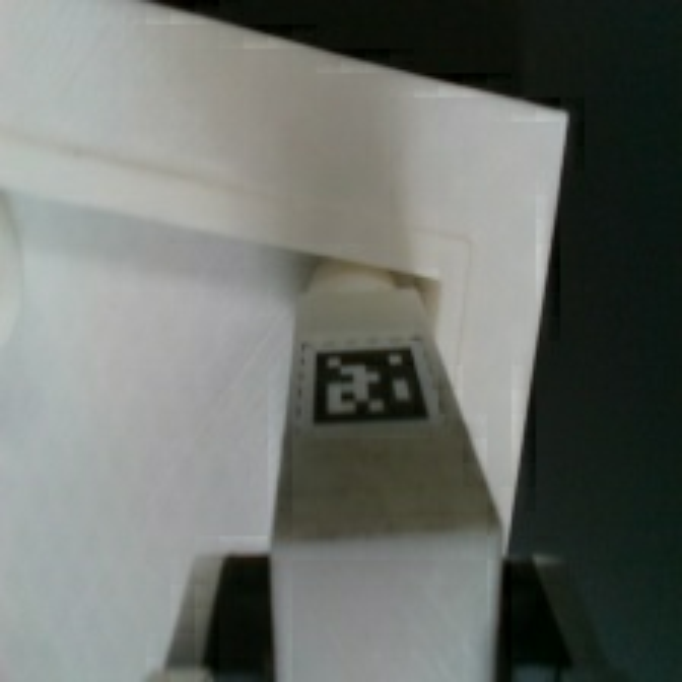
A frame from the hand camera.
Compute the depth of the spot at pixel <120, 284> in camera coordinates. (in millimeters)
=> It's about 144 mm away.
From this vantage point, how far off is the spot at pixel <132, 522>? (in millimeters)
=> About 158 mm from the camera.
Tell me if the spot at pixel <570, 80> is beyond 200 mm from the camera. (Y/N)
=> N.
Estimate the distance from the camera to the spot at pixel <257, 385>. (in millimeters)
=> 152 mm.
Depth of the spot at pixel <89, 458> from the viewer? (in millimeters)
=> It's 154 mm away.
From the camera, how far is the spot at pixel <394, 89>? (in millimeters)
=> About 114 mm from the camera.
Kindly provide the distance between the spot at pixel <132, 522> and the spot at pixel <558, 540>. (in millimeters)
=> About 146 mm apart.
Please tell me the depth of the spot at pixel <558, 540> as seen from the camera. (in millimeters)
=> Estimated at 171 mm.
